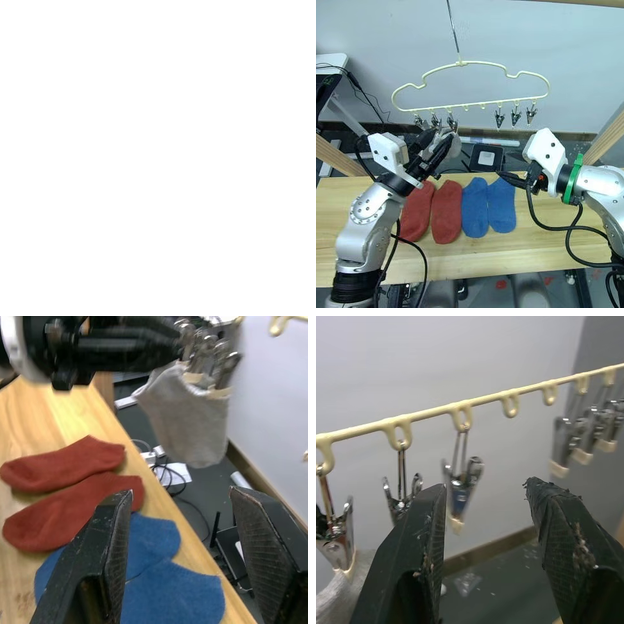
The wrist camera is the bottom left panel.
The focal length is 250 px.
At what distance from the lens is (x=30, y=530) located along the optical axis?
325mm

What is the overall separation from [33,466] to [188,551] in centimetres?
26.8

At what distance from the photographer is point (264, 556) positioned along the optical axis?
0.072 m

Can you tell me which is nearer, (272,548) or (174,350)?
(272,548)

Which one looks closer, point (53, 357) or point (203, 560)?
point (53, 357)

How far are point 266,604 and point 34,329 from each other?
0.637ft

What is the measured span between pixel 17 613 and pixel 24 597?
0.054ft

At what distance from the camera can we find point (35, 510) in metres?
0.348

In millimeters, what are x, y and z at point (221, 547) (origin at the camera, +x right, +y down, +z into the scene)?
(264, 305, 979)

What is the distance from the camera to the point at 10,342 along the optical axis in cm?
16.4

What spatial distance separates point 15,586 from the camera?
298 mm

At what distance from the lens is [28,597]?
0.290 meters

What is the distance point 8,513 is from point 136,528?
0.183 m

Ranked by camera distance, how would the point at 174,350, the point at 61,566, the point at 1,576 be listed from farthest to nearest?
the point at 1,576, the point at 174,350, the point at 61,566

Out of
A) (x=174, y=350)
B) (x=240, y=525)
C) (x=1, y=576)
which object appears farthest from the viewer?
(x=1, y=576)

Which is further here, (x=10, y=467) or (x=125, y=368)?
(x=10, y=467)

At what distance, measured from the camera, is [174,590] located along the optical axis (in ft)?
0.983

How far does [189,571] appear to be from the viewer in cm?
31.1

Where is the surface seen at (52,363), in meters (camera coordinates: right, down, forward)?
(-0.072, -0.076, 0.178)

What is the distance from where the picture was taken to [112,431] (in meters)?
0.482

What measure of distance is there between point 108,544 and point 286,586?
46 millimetres

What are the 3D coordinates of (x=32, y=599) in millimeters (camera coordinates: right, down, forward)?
(-139, 148, 288)

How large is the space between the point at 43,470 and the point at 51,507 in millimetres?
72
